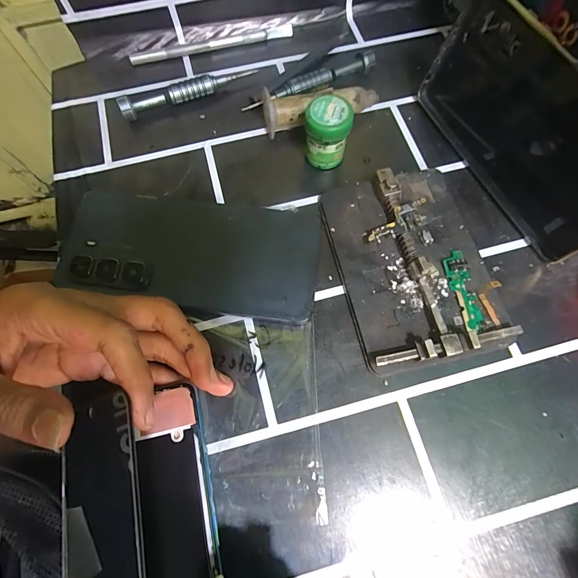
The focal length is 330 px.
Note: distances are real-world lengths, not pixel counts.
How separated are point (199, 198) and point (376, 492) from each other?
8.29 inches

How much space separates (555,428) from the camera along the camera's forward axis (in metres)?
0.18

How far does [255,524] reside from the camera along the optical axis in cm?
17.1

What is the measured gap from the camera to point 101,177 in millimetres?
245

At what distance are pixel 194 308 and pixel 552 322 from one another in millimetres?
223

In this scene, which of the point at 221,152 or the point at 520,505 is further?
the point at 221,152

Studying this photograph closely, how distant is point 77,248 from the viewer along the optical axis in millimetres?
213

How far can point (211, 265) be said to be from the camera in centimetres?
21.1

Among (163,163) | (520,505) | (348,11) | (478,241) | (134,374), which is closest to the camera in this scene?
(134,374)

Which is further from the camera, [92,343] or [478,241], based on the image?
[478,241]

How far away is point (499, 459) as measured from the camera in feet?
0.59

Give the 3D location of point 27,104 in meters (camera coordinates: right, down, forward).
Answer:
(-0.672, -0.474, 0.841)

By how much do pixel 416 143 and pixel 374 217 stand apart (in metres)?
0.08

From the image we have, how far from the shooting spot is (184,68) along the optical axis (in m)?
0.29

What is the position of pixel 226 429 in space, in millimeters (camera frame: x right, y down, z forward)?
(-36, 81, 187)

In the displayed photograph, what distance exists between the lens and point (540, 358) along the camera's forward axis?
19.7 cm

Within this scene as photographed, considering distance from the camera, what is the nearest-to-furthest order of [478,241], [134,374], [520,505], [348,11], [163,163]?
1. [134,374]
2. [520,505]
3. [478,241]
4. [163,163]
5. [348,11]

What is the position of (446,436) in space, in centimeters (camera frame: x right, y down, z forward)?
(8.8, 8.3, 18.4)

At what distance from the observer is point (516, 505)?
0.562 feet

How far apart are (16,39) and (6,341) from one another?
35.87 inches

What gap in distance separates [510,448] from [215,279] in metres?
0.20

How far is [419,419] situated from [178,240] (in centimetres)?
18.4

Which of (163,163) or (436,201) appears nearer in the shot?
(436,201)
